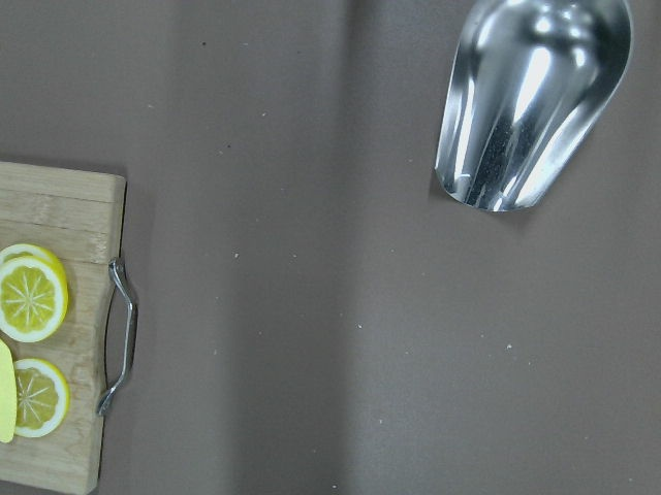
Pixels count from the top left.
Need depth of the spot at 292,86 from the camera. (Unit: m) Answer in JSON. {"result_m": 0.34}
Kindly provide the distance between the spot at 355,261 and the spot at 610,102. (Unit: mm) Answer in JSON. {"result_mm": 201}
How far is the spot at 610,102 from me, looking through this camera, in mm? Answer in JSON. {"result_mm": 318}
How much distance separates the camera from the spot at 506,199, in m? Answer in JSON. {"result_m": 0.31}
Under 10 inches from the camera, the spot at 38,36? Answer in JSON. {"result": false}
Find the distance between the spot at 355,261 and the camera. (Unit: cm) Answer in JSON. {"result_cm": 34}
